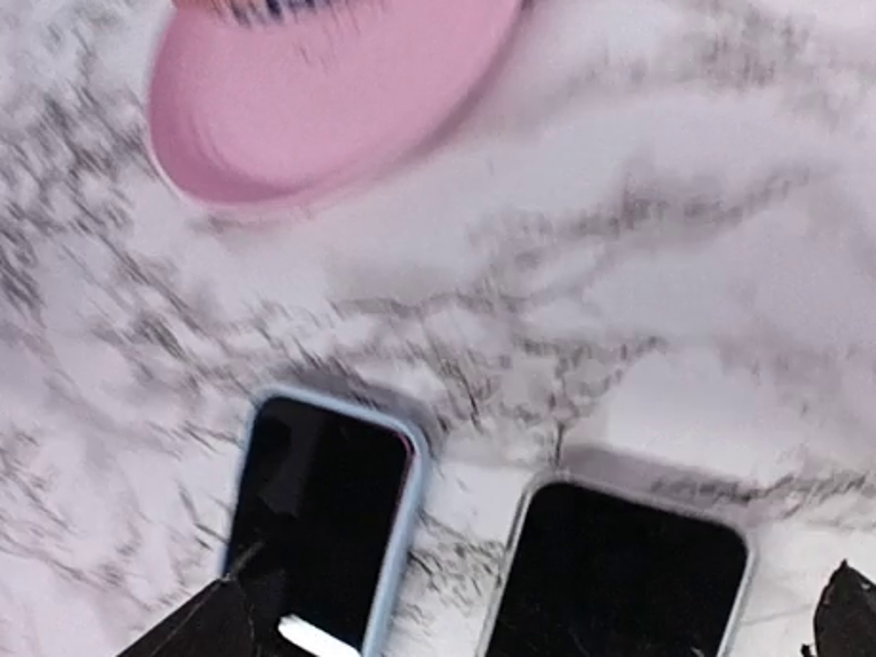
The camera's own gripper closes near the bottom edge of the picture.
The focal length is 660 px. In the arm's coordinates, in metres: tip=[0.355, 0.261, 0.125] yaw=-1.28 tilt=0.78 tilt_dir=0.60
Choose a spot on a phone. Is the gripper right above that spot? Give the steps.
Phone: at (623, 598)
Spot straight below the gripper: (626, 554)
Gap right in the picture ≈ -0.001 m
Gap up in the picture ≈ -0.013 m
Picture right, in the arm's axes = (cos(yaw), sin(yaw)) = (cos(-1.28), sin(-1.28)) = (0.287, -0.958)
Picture up, in the arm's axes = (-sin(yaw), cos(yaw)) = (0.958, 0.287)
Move = gap right * picture right + gap up * picture up = -0.001 * (0.287, -0.958) + (-0.013) * (0.958, 0.287) = (-0.013, -0.003) m
New position = tip + move = (0.355, 0.261) + (-0.013, -0.003) = (0.342, 0.258) m
Distance to move = sqrt((-0.013)^2 + (-0.003)^2) = 0.013 m
Lined up (within 0.02 m)? 0.013 < 0.02, so yes
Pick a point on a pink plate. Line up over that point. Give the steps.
Pink plate: at (279, 115)
Spot straight below the gripper: (626, 554)
Gap right in the picture ≈ -0.145 m
Gap up in the picture ≈ 0.177 m
Picture right, in the arm's axes = (cos(yaw), sin(yaw)) = (cos(-1.28), sin(-1.28)) = (0.287, -0.958)
Picture up, in the arm's axes = (-sin(yaw), cos(yaw)) = (0.958, 0.287)
Move = gap right * picture right + gap up * picture up = -0.145 * (0.287, -0.958) + 0.177 * (0.958, 0.287) = (0.128, 0.190) m
New position = tip + move = (0.355, 0.261) + (0.128, 0.190) = (0.483, 0.451) m
Distance to move = sqrt(0.128^2 + 0.190^2) = 0.229 m
Lined up before the move (within 0.02 m)? 0.229 >= 0.02, so no
